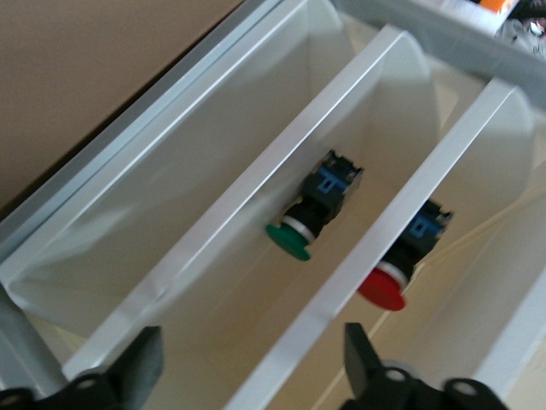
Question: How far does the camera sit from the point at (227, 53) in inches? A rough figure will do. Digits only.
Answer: 8

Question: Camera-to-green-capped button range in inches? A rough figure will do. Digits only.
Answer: 9

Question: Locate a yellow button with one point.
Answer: can't see any yellow button

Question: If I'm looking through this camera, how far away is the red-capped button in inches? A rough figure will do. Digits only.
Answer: 9

